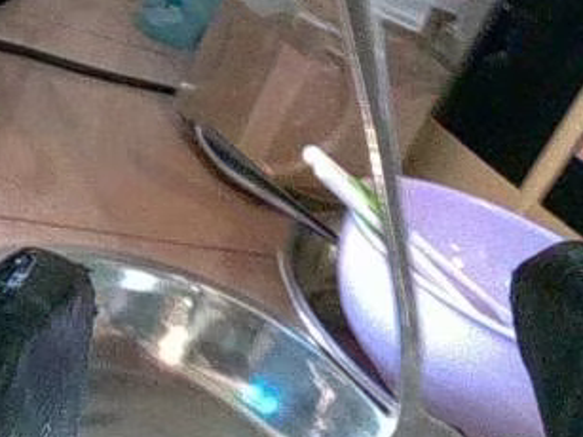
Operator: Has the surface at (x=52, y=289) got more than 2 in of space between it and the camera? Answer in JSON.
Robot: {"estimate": true}
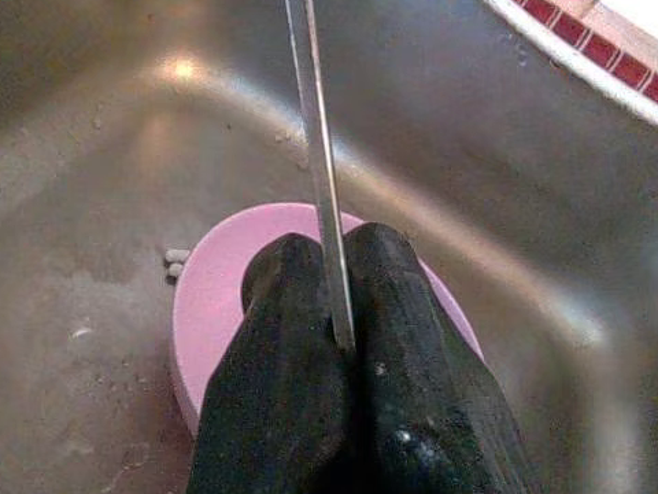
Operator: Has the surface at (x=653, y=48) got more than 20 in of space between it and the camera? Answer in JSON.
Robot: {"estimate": false}
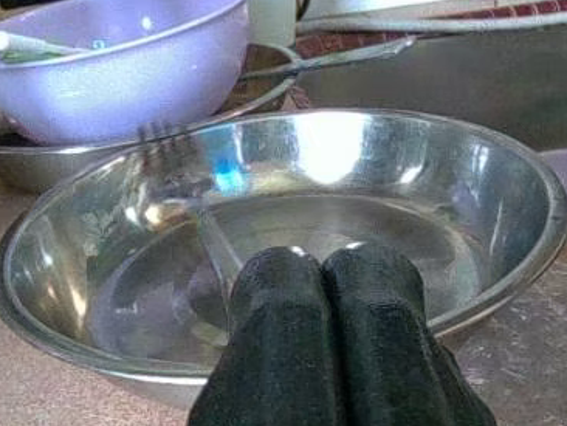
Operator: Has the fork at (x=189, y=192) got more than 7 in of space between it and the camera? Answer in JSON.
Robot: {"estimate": true}
